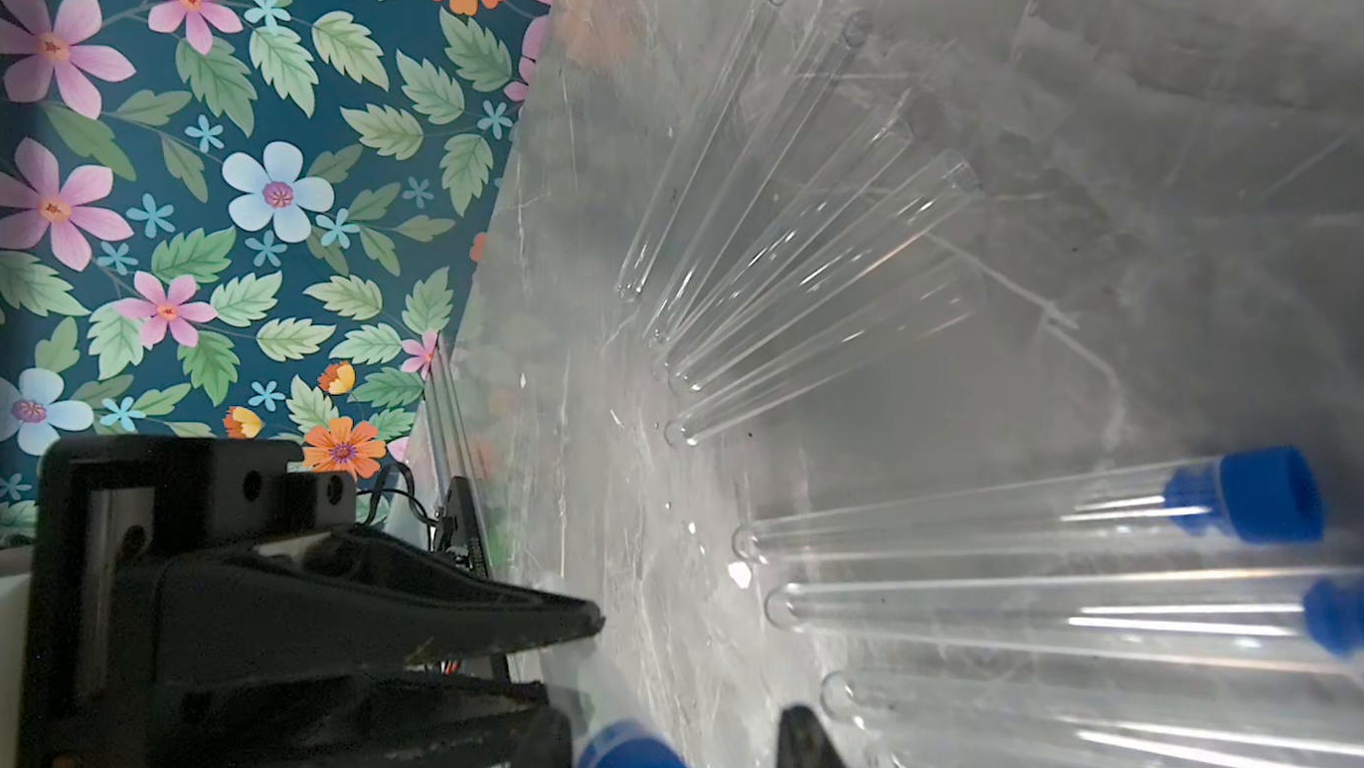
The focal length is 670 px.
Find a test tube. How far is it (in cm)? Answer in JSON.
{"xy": [1245, 496], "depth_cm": 12.5}
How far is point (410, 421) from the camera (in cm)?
77.3
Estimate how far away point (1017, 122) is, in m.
0.18
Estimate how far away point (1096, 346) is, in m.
0.15
